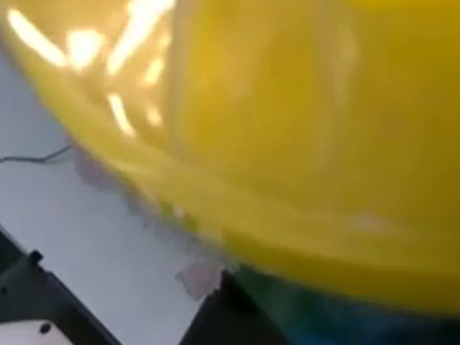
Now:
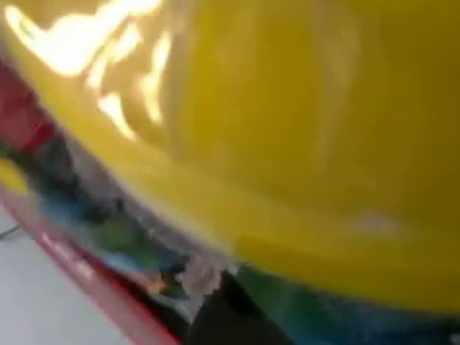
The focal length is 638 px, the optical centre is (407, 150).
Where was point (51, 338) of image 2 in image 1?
[101, 246]
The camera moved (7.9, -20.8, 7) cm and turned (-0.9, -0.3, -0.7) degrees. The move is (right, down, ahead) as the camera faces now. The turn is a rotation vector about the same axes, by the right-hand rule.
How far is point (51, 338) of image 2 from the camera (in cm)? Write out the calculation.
Same point in image 1: (101, 246)
Lens distortion: small
Without the rotation = (101, 246) rotated by (0.9, 0.3, 0.7) degrees = (105, 232)
Disparity in y = 232 - 338 = -106 px
Pixels from centre = 232 - 150 = 82 px
Depth = (focal length * move down - pixels from centre * move ahead) / disparity = (638 * (-20.8) - 82 * 7) / (-106) = (-13270.4 - 574) / (-106) = -13844.4 / (-106) = 130.6 cm
